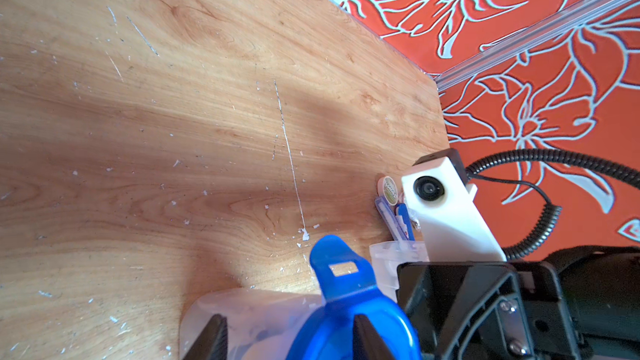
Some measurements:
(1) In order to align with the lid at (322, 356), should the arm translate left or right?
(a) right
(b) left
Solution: (a)
